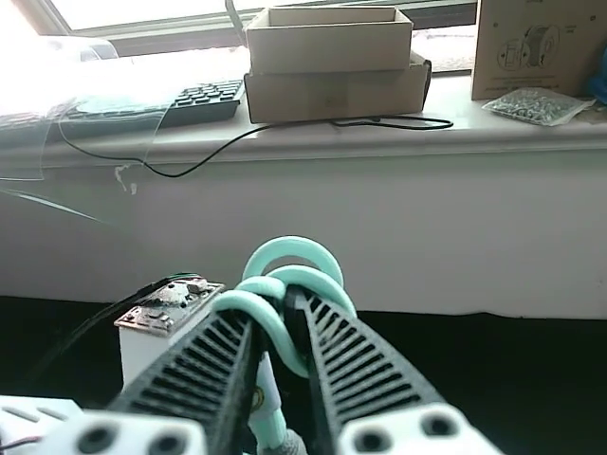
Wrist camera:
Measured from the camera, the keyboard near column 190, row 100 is 452 millimeters away.
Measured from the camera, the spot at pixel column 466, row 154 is 400 millimeters away.
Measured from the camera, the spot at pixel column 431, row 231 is 458 millimeters away.
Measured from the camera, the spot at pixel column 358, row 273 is 506 millimeters away.
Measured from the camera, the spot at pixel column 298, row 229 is 478 millimeters away.
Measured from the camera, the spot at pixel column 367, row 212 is 453 millimeters away.
